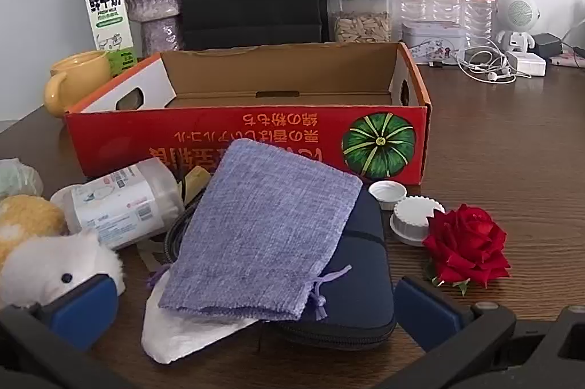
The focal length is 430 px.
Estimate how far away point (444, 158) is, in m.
0.37
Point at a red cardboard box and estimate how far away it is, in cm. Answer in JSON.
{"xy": [252, 131], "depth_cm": 34.2}
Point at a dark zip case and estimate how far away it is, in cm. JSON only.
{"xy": [362, 280], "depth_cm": 21.5}
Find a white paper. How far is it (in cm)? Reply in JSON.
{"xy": [187, 332], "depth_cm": 21.5}
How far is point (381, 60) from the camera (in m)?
0.50
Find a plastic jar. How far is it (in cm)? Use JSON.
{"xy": [124, 206], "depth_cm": 28.2}
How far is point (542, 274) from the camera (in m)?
0.23
